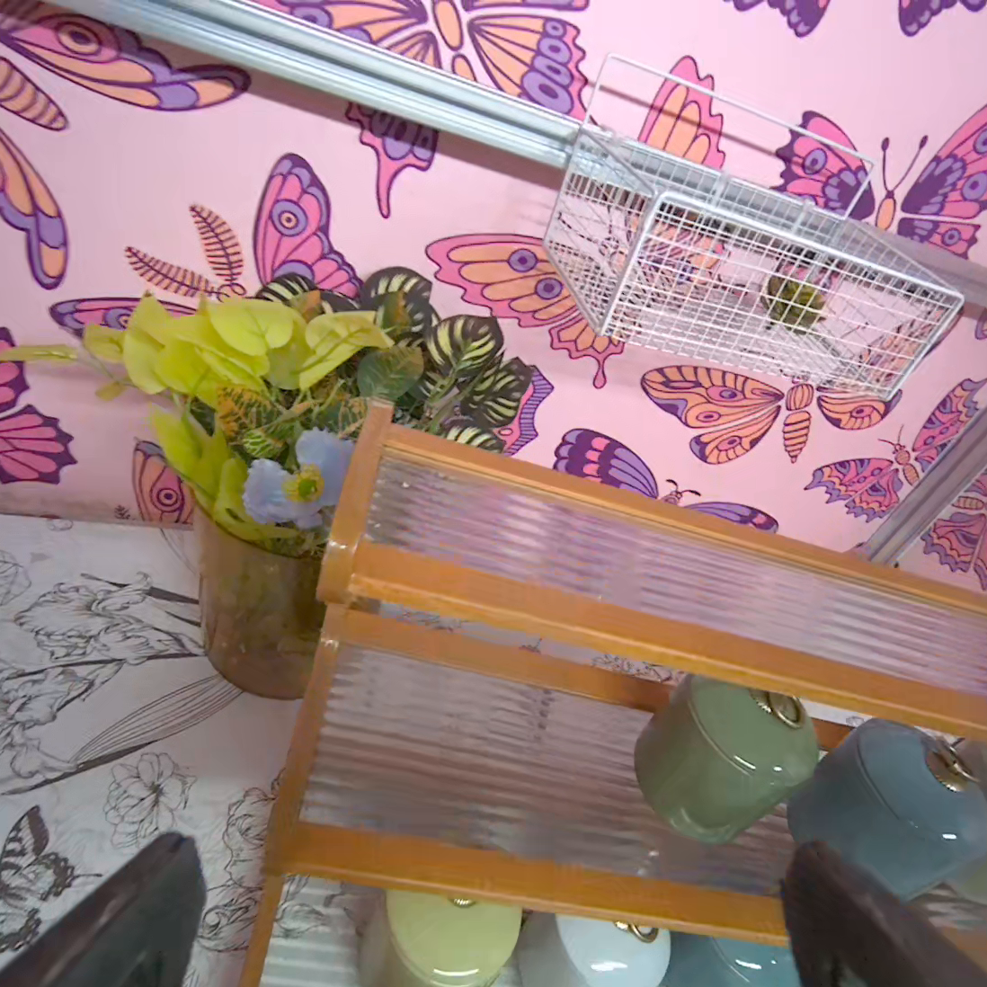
(1) Distance from the jaw tips to the white canister located at (589, 964) along the approach axis (inches)?
Solution: 5.5 inches
(2) The distance from the gripper fingertips to the green canister located at (726, 751) is what (inches)?
Solution: 9.6 inches
(3) Find how much the white canister located at (589, 964) is above or below the end effector axis, per the wrist camera. (in inches)
Solution: down 10.8 inches
(4) What's the horizontal offset of the white canister located at (589, 964) from the tool tip in this view (inches)?
Solution: right 2.1 inches
